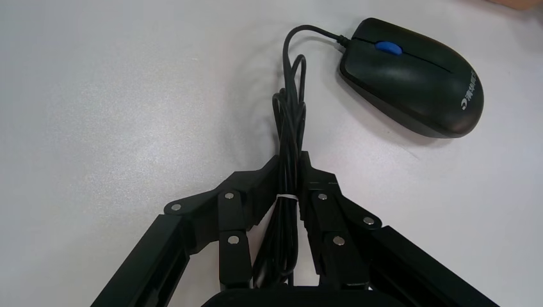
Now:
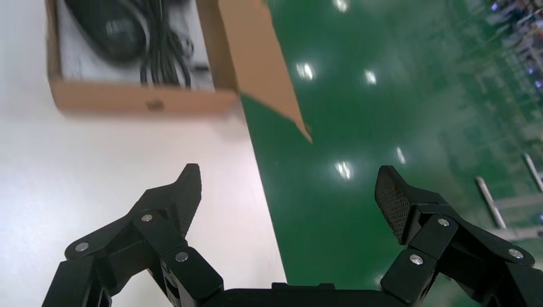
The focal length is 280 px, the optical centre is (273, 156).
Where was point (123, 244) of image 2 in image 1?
on the gripper
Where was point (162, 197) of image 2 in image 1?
on the gripper
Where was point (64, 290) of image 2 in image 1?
on the gripper
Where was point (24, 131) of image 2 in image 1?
out of view
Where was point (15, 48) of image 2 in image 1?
out of view
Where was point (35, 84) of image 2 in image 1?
out of view
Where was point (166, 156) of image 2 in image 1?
[471, 43]
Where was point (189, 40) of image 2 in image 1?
out of view
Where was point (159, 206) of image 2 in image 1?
on the gripper
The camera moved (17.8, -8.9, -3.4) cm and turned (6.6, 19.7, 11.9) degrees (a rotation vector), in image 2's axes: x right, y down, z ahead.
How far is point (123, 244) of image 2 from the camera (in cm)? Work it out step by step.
Same point in image 1: it moves with the camera, so can't triangulate
Depth ≈ 9.3 cm
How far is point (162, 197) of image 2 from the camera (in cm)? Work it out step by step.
Same point in image 1: it moves with the camera, so can't triangulate
Depth ≈ 11.2 cm
